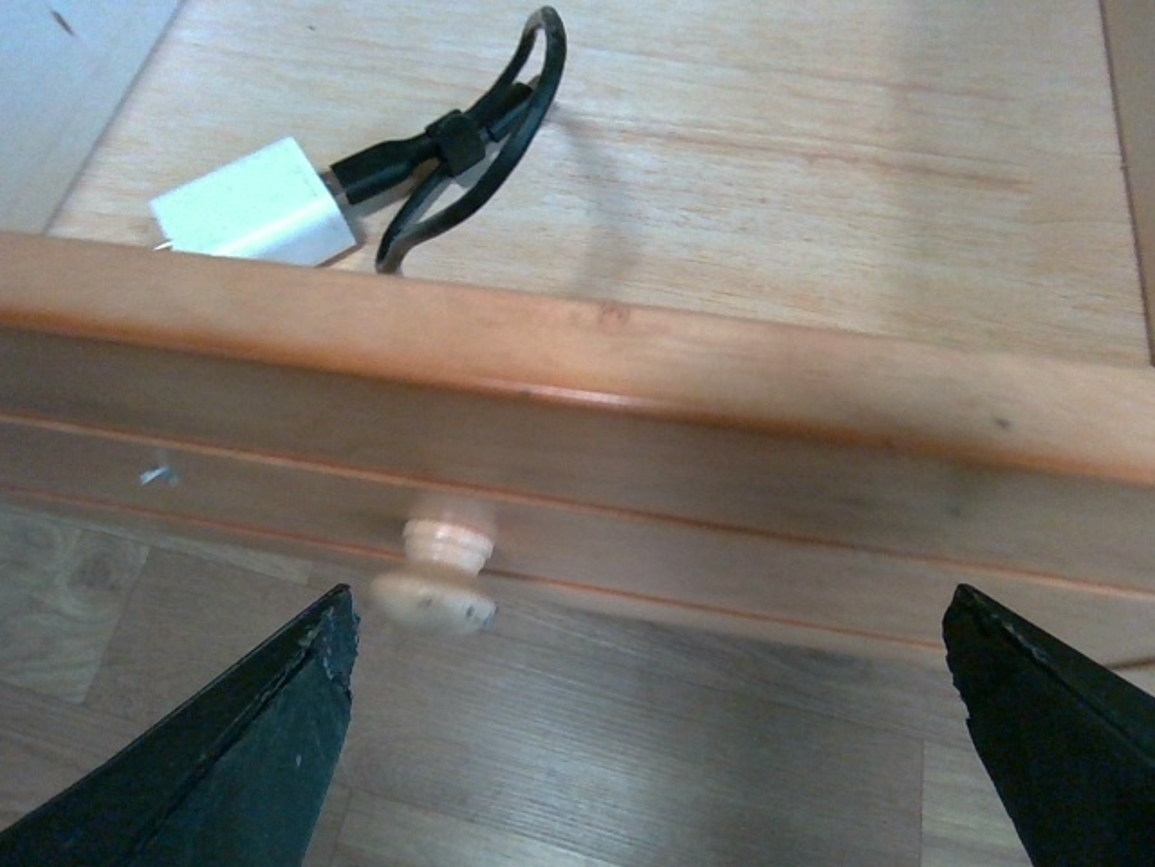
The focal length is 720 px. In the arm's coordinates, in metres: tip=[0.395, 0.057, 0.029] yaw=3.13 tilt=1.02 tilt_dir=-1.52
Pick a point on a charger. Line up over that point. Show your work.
Charger: pixel (251, 203)
Going straight down, the gripper lands at: (640, 778)
Offset right in the picture: about -0.108 m
Offset up in the picture: about 0.128 m
Picture right, in the arm's axes = (cos(yaw), sin(yaw)) = (cos(3.13), sin(3.13)) = (-1.000, 0.012)
Picture up, in the arm's axes = (-sin(yaw), cos(yaw)) = (-0.012, -1.000)
Move = offset right * picture right + offset up * picture up = -0.108 * (-1.000, 0.012) + 0.128 * (-0.012, -1.000) = (0.106, -0.129) m
New position = tip + move = (0.395, 0.057) + (0.106, -0.129) = (0.501, -0.072) m
Length of the move = sqrt(0.106^2 + (-0.129)^2) = 0.167 m
Lined up already (within 0.02 m)? 0.167 >= 0.02, so no
